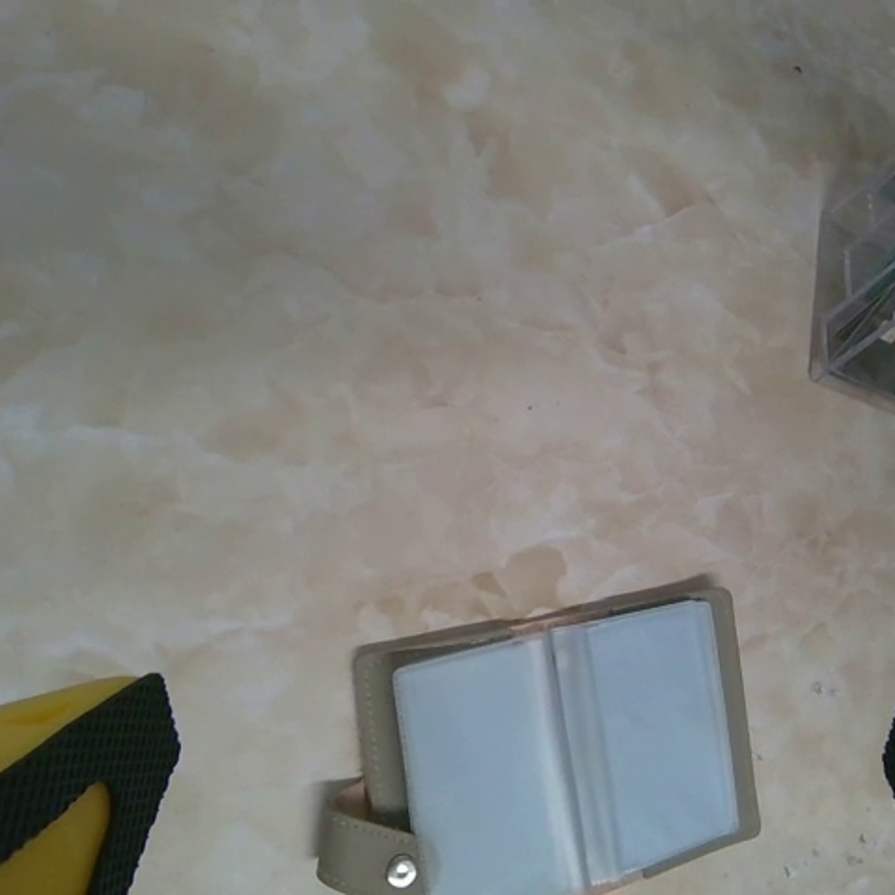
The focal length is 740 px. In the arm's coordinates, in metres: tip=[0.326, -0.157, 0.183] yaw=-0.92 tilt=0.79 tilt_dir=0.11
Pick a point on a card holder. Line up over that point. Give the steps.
Card holder: pixel (562, 754)
Going straight down, the gripper lands at: (293, 649)
Offset right in the picture ≈ 0.096 m
Offset up in the picture ≈ -0.039 m
Picture right, in the arm's axes = (cos(yaw), sin(yaw)) = (cos(-0.92), sin(-0.92)) = (0.606, -0.796)
Picture up, in the arm's axes = (-sin(yaw), cos(yaw)) = (0.796, 0.606)
Move = offset right × picture right + offset up × picture up = 0.096 × (0.606, -0.796) + (-0.039) × (0.796, 0.606) = (0.027, -0.100) m
Goal = tip + move = (0.326, -0.157) + (0.027, -0.100) = (0.353, -0.257) m
Distance to move = √(0.027² + (-0.100)²) = 0.104 m
Lined up already (within 0.02 m)? 0.104 ≥ 0.02, so no
